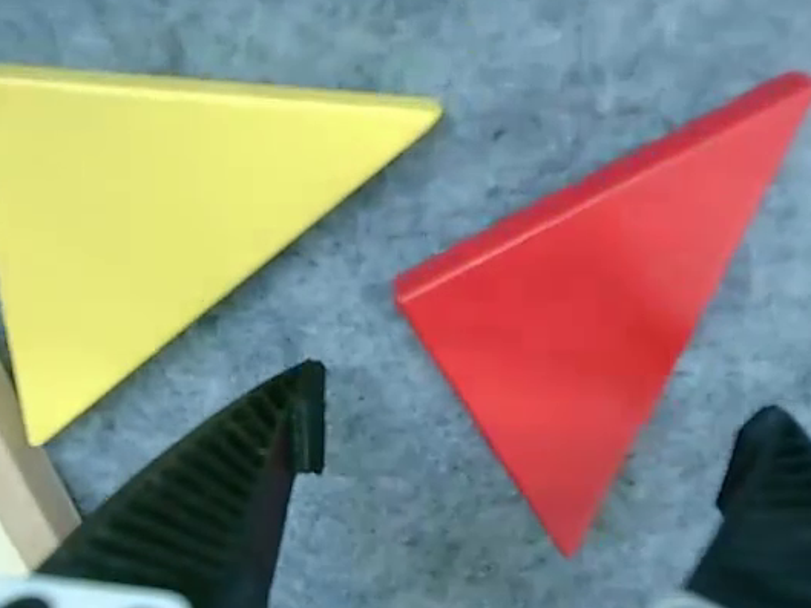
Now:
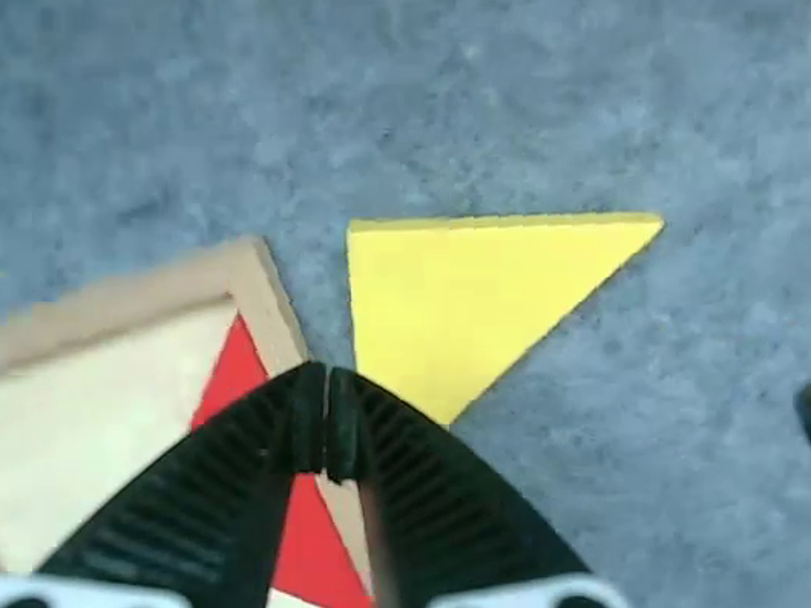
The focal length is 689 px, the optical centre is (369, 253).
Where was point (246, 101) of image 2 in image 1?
out of view
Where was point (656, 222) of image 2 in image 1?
[431, 112]
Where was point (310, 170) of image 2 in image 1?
out of view
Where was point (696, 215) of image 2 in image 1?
[494, 111]
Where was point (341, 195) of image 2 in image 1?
out of view
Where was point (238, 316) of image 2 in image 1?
out of view
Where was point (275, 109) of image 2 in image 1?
out of view
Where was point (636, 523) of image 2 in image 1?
[398, 517]
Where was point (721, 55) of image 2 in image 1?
out of view
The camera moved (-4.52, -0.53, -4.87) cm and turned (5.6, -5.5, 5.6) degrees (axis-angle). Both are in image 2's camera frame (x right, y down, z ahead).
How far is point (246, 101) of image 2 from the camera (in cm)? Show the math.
Match in image 1: out of view, so can't triangulate
Depth by eye ≈ 15.5 cm
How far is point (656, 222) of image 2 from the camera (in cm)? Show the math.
Match in image 1: (431, 112)
Lens distortion: small
Without the rotation = (431, 112) rotated by (-5.6, 5.5, -5.6) degrees = (486, 171)
Disparity in x = 486 − 656 = -170 px
Pixels from centre = 486 − 369 = 117 px
Depth = (focal length × move right − pixels from centre × move ahead) / disparity = (689 × (-4.52) − 117 × (-4.87)) / (-170) = (-3114.28 − (-569.79)) / (-170) = -2544.49 / (-170) = 15.0 cm
